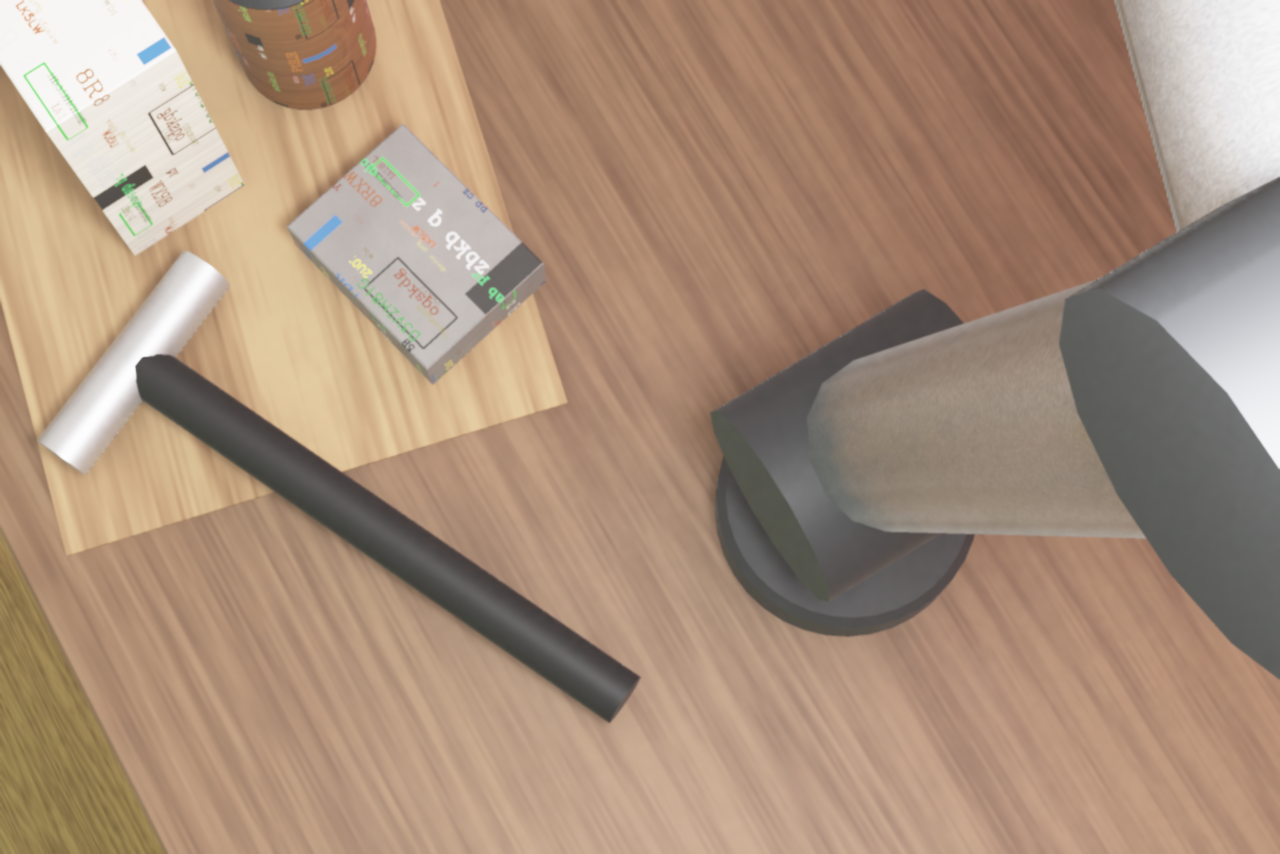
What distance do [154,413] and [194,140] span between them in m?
0.133

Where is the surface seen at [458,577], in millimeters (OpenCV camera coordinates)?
(-81, 67, 974)

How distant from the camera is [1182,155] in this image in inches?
17.67

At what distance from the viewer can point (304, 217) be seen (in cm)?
101.0

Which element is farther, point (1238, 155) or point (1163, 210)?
point (1163, 210)

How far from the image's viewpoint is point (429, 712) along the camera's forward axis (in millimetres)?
987

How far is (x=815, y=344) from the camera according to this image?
1.027 m

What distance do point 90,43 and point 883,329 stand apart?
341 millimetres

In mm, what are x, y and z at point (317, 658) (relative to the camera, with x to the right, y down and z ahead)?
(-146, 105, 992)

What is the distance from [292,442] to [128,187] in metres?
0.134

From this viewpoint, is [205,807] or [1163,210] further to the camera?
[1163,210]

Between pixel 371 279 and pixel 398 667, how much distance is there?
17.7 cm

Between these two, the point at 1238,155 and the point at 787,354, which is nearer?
the point at 1238,155

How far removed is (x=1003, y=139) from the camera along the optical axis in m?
1.051

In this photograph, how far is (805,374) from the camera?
85.6 cm

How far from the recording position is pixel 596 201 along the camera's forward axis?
1.044 meters

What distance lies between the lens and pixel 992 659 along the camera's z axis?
992 millimetres
